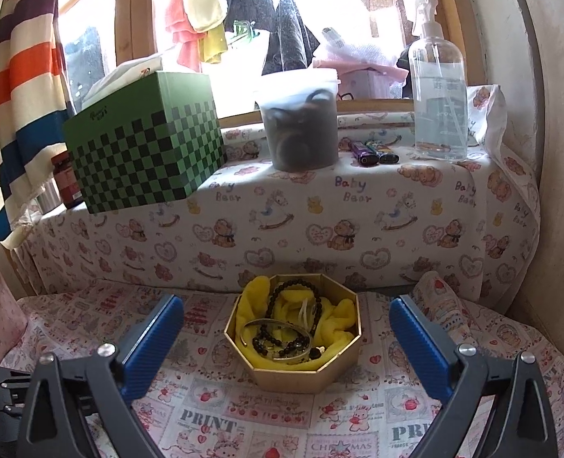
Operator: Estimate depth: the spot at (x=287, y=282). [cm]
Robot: 25.8 cm.
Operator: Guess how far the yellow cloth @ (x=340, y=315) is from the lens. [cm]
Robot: 22.5 cm.
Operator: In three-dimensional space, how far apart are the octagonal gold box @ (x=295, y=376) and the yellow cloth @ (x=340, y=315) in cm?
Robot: 8.1 cm.
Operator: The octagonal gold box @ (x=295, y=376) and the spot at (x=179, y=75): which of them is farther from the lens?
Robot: The spot at (x=179, y=75).
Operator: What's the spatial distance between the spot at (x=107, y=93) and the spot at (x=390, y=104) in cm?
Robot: 38.3 cm.
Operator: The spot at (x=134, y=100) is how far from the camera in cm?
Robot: 18.5 cm.
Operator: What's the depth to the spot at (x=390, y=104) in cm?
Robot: 31.5 cm.
